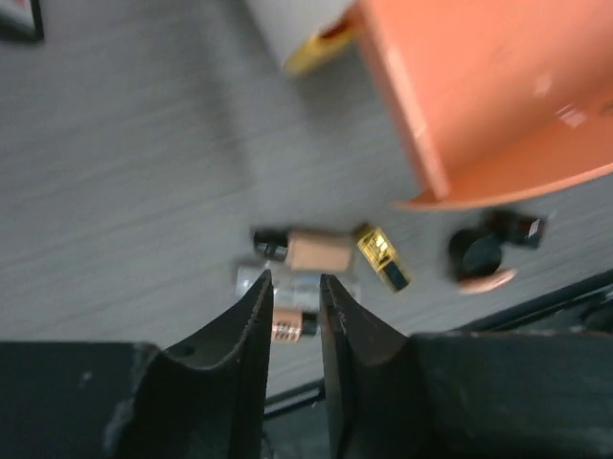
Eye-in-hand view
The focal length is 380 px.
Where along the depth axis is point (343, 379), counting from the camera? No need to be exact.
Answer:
About 0.07 metres
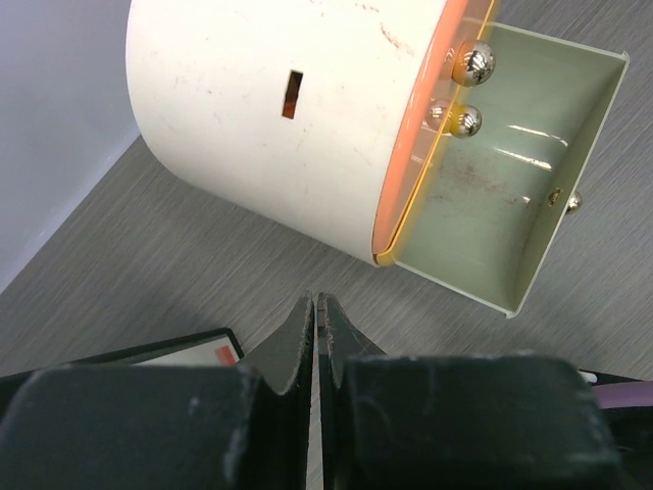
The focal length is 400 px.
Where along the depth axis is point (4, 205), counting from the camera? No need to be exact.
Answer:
About 0.44 metres
